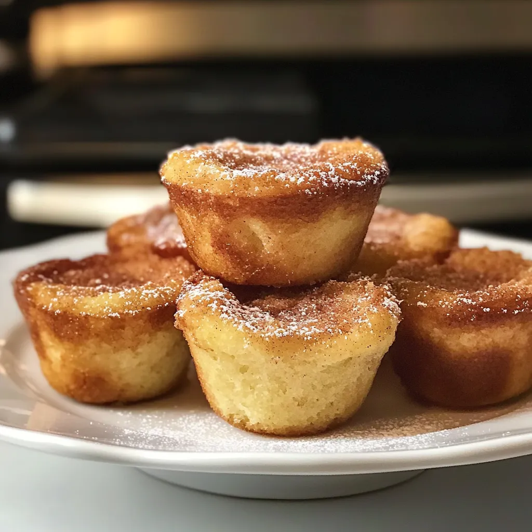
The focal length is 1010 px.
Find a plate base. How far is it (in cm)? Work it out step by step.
Pixel: (282, 483)
Endpoints: (142, 470), (419, 473)
Apparent size = sqrt((419 - 142)^2 + (473 - 470)^2) = 277 px
Actual size ≈ 8.2 cm
Depth = focal length * actual size / apparent size = 1010 * 8.2 / 277 = 29.9 cm
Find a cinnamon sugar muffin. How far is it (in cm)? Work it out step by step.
Pixel: (275, 207)
Endpoints: (175, 209), (376, 202)
Apparent size = sqrt((376 - 175)^2 + (209 - 202)^2) = 201 px
Actual size ≈ 6.3 cm
Depth = focal length * actual size / apparent size = 1010 * 6.3 / 201 = 31.7 cm
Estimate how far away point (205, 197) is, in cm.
31.5
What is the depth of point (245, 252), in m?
0.32
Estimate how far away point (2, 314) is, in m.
0.40
